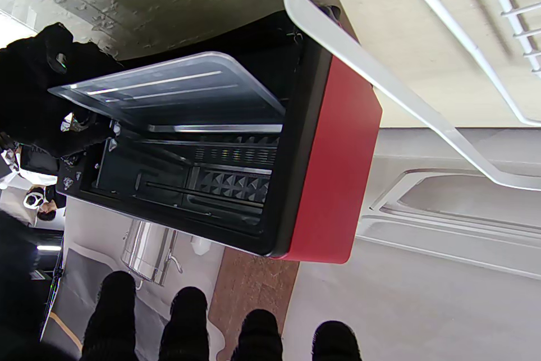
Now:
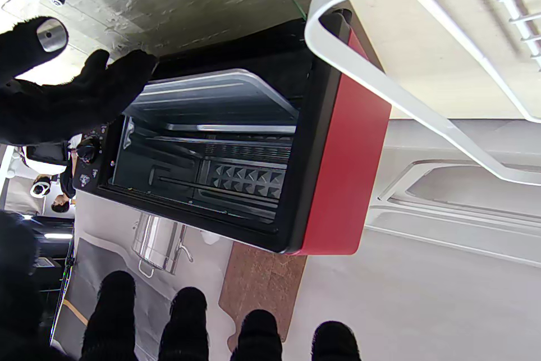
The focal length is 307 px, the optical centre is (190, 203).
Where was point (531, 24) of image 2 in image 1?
[522, 19]
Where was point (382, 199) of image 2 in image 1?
[374, 208]
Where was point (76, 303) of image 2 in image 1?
[63, 316]
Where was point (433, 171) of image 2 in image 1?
[425, 180]
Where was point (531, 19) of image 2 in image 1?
[523, 12]
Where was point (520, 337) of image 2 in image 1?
[519, 353]
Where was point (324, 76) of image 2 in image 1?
[311, 69]
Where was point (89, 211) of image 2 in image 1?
[79, 221]
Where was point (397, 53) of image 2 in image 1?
[387, 54]
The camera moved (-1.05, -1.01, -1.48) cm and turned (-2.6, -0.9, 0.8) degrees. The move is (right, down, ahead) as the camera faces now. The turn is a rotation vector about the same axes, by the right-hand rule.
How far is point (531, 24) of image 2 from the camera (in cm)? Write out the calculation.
In image 1: (522, 19)
Lens distortion: too large to triangulate
Depth ≈ 19.6 cm
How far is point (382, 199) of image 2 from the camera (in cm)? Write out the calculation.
In image 1: (374, 208)
Lens distortion: small
With the camera's turn undone = (374, 208) rotated by (2.6, 0.9, -0.8) degrees = (381, 191)
Parallax in y = 191 − 199 = -8 px, too small to triangulate
Depth ≈ 44.0 cm
